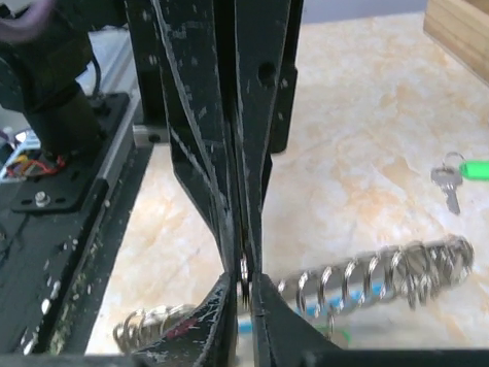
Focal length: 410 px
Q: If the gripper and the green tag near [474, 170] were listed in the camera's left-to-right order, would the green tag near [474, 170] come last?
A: yes
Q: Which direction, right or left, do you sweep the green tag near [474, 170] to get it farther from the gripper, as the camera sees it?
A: right
